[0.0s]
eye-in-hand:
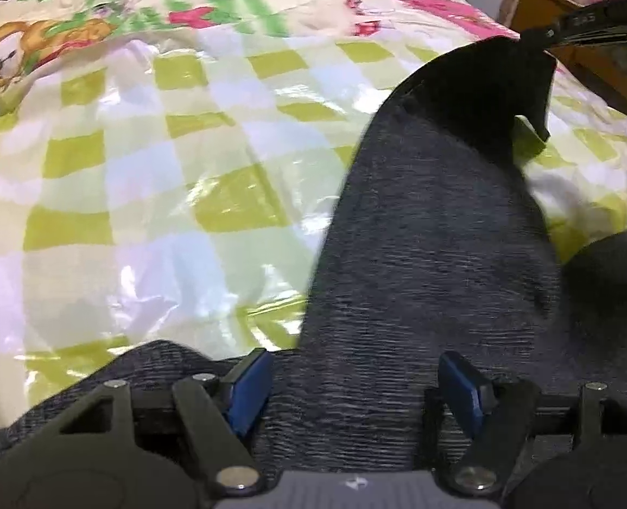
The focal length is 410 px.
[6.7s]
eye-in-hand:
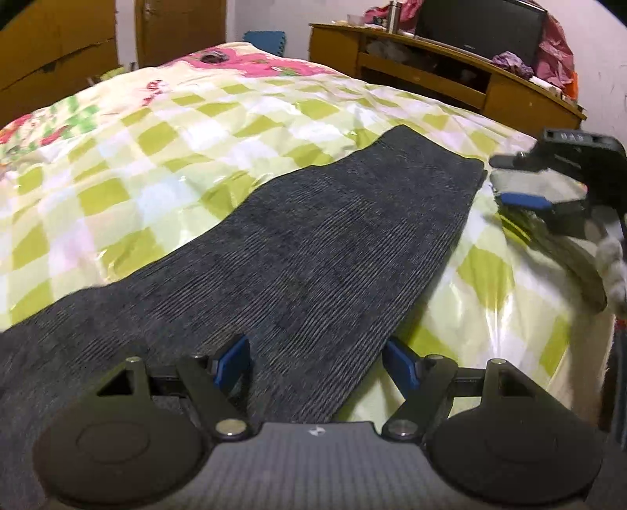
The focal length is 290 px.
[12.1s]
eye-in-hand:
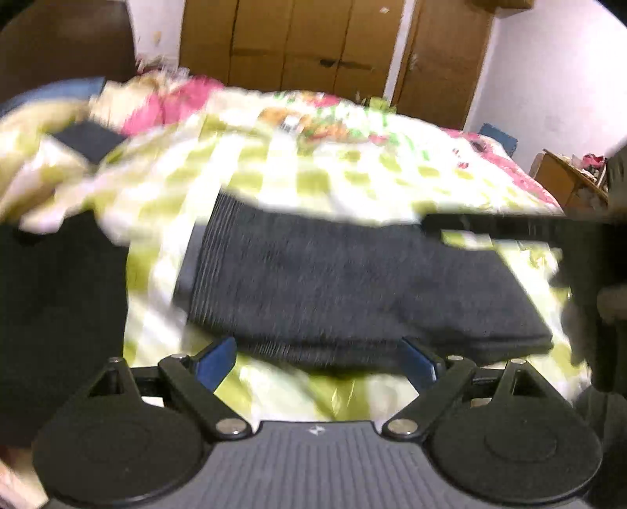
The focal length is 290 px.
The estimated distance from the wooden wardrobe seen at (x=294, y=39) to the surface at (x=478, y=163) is 171.5 centimetres.
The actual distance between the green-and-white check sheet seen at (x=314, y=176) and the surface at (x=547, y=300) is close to 42.9 centimetres.
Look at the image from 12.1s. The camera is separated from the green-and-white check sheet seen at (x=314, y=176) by 45.5 centimetres.
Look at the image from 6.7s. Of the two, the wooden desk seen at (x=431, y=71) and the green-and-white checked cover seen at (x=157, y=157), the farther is the wooden desk.
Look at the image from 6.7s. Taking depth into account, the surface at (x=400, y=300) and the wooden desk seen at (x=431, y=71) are 121.9 centimetres apart.
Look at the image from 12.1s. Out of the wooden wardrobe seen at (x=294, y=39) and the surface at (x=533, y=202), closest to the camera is the surface at (x=533, y=202).
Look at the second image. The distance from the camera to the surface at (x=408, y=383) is 10.2 centimetres.
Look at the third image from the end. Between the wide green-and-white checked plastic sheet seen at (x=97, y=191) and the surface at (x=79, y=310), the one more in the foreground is the surface at (x=79, y=310).
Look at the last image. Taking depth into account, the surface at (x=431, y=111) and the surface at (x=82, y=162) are 304.8 centimetres apart.
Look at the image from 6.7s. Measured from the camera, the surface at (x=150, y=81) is 55.1 centimetres away.
